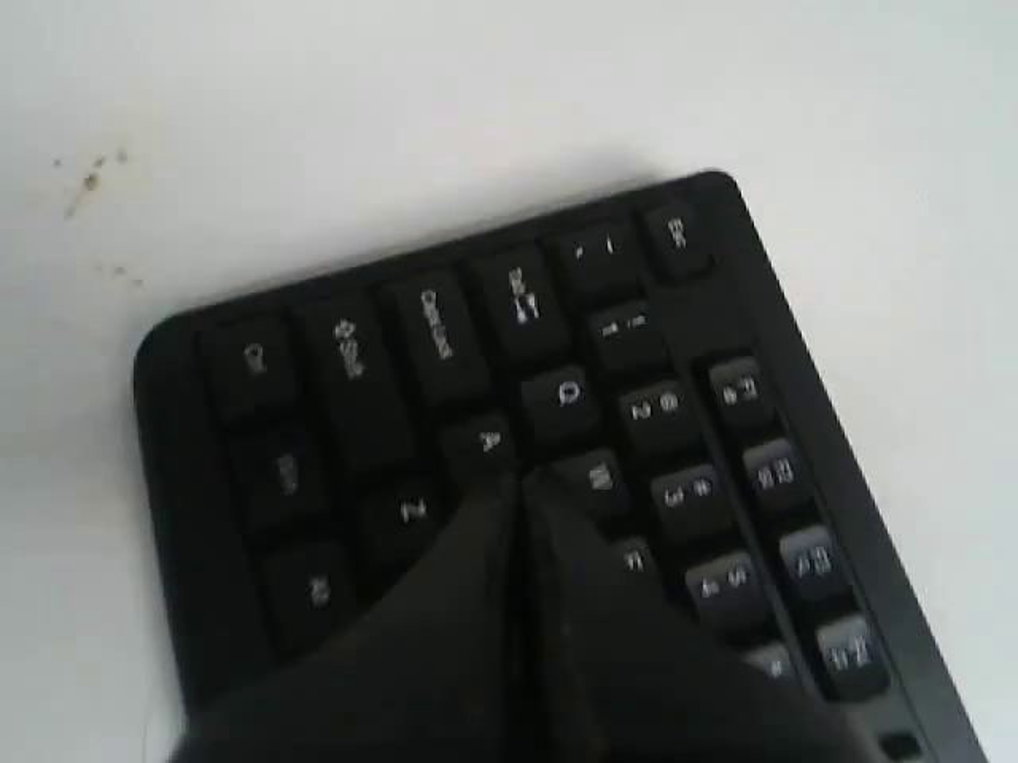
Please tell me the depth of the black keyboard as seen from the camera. 15.7 centimetres
